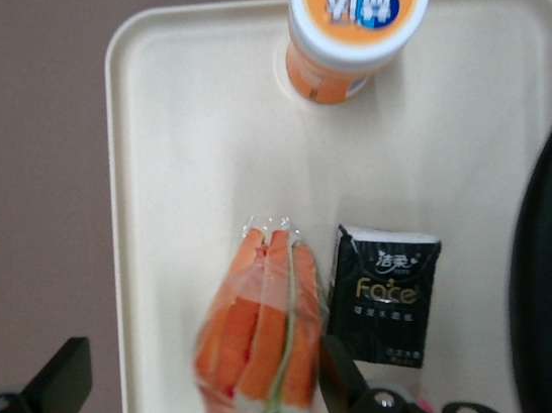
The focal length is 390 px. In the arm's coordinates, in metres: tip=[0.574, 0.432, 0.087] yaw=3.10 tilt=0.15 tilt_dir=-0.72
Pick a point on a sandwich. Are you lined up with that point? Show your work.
Sandwich: at (261, 343)
Going straight down, the gripper lands at: (208, 340)
Error right in the image ~ 0.021 m
Error up in the image ~ 0.002 m
Image right, in the arm's axes = (cos(yaw), sin(yaw)) = (cos(3.10), sin(3.10)) = (-0.999, 0.042)
Image up, in the arm's axes = (-sin(yaw), cos(yaw)) = (-0.042, -0.999)
Move = error right * image right + error up * image up = 0.021 * (-0.999, 0.042) + 0.002 * (-0.042, -0.999) = (-0.021, -0.001) m
Goal = tip + move = (0.574, 0.432) + (-0.021, -0.001) = (0.553, 0.431) m
Distance to move = sqrt((-0.021)**2 + (-0.001)**2) = 0.021 m
Lined up (within 0.02 m)? 0.021 >= 0.02, so no
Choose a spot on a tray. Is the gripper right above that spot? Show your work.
Tray: at (178, 167)
Going straight down, the gripper lands at: (208, 340)
Error right in the image ~ -0.034 m
Error up in the image ~ 0.076 m
Image right, in the arm's axes = (cos(yaw), sin(yaw)) = (cos(3.10), sin(3.10)) = (-0.999, 0.042)
Image up, in the arm's axes = (-sin(yaw), cos(yaw)) = (-0.042, -0.999)
Move = error right * image right + error up * image up = -0.034 * (-0.999, 0.042) + 0.076 * (-0.042, -0.999) = (0.031, -0.077) m
Goal = tip + move = (0.574, 0.432) + (0.031, -0.077) = (0.605, 0.355) m
Distance to move = sqrt(0.031**2 + (-0.077)**2) = 0.083 m
Lined up (within 0.02 m)? 0.083 >= 0.02, so no
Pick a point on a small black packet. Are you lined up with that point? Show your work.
Small black packet: at (382, 294)
Going straight down, the gripper lands at: (208, 340)
Error right in the image ~ 0.083 m
Error up in the image ~ 0.003 m
Image right, in the arm's axes = (cos(yaw), sin(yaw)) = (cos(3.10), sin(3.10)) = (-0.999, 0.042)
Image up, in the arm's axes = (-sin(yaw), cos(yaw)) = (-0.042, -0.999)
Move = error right * image right + error up * image up = 0.083 * (-0.999, 0.042) + 0.003 * (-0.042, -0.999) = (-0.083, 0.000) m
Goal = tip + move = (0.574, 0.432) + (-0.083, 0.000) = (0.491, 0.432) m
Distance to move = sqrt((-0.083)**2 + 0.000**2) = 0.083 m
Lined up (within 0.02 m)? 0.083 >= 0.02, so no
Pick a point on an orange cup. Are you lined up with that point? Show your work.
Orange cup: at (347, 23)
Going straight down, the gripper lands at: (208, 340)
Error right in the image ~ 0.056 m
Error up in the image ~ 0.125 m
Image right, in the arm's axes = (cos(yaw), sin(yaw)) = (cos(3.10), sin(3.10)) = (-0.999, 0.042)
Image up, in the arm's axes = (-sin(yaw), cos(yaw)) = (-0.042, -0.999)
Move = error right * image right + error up * image up = 0.056 * (-0.999, 0.042) + 0.125 * (-0.042, -0.999) = (-0.061, -0.123) m
Goal = tip + move = (0.574, 0.432) + (-0.061, -0.123) = (0.513, 0.309) m
Distance to move = sqrt((-0.061)**2 + (-0.123)**2) = 0.137 m
Lined up (within 0.02 m)? 0.137 >= 0.02, so no
